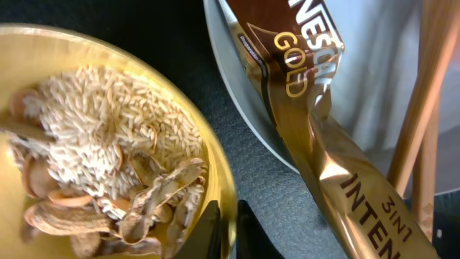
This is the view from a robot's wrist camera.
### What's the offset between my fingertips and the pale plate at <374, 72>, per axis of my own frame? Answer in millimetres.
Shift 71 mm to the right, 48 mm up and 44 mm forward.

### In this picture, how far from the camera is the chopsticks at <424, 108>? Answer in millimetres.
Roughly 92 mm from the viewpoint.

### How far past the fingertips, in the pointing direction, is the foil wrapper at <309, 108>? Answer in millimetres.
Around 8 mm to go.

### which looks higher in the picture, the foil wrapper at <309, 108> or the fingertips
In the picture, the foil wrapper at <309, 108> appears higher than the fingertips.

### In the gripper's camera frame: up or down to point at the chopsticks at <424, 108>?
That's a move up.

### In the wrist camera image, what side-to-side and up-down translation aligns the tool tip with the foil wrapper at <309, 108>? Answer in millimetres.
Move the gripper 29 mm to the right and 42 mm up.

